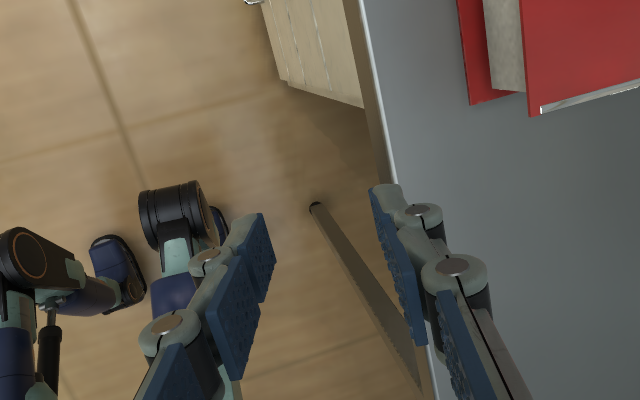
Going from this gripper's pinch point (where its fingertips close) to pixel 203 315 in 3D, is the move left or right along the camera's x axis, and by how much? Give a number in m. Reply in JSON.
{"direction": "left", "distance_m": 0.034}

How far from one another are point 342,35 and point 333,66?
0.073m

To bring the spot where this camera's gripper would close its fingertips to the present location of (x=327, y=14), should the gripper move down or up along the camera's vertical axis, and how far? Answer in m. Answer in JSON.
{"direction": "up", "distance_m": 0.210}

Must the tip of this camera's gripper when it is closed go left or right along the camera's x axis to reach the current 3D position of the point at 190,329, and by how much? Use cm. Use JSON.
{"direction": "left", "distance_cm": 3.3}

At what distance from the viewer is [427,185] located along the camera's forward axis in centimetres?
29.7

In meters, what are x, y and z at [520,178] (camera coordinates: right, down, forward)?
(0.142, -0.015, 0.310)

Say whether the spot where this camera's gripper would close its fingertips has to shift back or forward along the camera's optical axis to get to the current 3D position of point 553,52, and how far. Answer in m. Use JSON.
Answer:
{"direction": "forward", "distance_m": 0.047}

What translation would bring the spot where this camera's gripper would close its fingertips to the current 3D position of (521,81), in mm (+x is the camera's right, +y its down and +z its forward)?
(108, -82, 67)

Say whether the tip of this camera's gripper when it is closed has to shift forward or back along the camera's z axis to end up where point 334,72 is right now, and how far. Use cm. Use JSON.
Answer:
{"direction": "forward", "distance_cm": 32.9}

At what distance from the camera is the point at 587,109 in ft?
1.002

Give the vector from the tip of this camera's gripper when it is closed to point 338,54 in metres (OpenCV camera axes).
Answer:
(0.019, -0.170, 0.288)

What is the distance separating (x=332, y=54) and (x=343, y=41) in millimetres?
59

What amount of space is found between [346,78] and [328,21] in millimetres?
63

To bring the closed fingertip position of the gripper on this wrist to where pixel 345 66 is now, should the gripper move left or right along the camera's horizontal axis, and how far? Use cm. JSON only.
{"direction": "right", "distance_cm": 2.6}

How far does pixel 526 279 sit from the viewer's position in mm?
337

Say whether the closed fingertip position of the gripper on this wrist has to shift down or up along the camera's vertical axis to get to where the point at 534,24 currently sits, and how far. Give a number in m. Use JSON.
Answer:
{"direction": "up", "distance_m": 0.102}

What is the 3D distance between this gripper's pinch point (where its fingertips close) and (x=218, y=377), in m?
0.064

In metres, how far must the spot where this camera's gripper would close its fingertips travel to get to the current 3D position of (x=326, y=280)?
1.116

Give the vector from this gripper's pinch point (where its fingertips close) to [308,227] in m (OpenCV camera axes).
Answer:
(-0.032, 0.057, 1.037)

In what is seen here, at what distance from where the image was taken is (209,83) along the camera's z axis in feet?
3.444
